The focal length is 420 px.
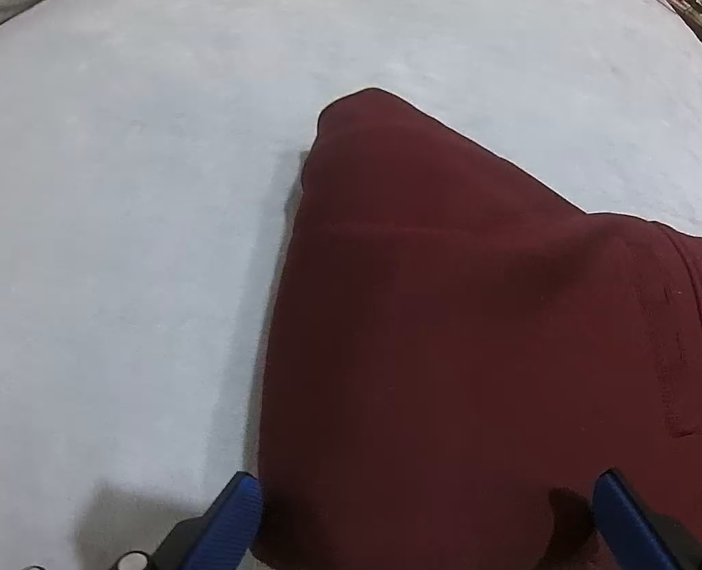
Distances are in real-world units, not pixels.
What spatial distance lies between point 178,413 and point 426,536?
0.380ft

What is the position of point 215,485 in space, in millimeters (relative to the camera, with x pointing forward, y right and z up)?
(157, -60, -80)

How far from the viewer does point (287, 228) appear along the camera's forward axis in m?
0.223

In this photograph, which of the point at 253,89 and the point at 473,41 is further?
the point at 473,41

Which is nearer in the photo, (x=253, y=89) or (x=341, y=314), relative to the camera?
(x=341, y=314)

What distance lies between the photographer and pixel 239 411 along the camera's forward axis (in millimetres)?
174

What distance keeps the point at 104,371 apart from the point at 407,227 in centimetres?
15.3

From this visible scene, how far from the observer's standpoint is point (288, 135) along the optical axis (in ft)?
0.856

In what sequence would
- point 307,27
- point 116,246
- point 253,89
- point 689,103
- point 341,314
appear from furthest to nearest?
1. point 689,103
2. point 307,27
3. point 253,89
4. point 116,246
5. point 341,314

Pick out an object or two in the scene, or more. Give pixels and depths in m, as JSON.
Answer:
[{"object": "pale blue bed", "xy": [84, 230], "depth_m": 0.205}]

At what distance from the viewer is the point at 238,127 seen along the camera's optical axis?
0.259 m

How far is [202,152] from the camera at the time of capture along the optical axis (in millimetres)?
243

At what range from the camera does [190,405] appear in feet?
0.565

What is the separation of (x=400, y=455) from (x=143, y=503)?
114 mm

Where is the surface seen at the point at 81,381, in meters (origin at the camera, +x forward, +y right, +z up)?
(0.169, -0.131, -0.039)

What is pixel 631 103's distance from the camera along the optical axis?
1.298 ft

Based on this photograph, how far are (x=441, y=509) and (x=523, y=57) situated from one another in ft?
1.470

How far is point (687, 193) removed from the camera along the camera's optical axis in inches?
12.72
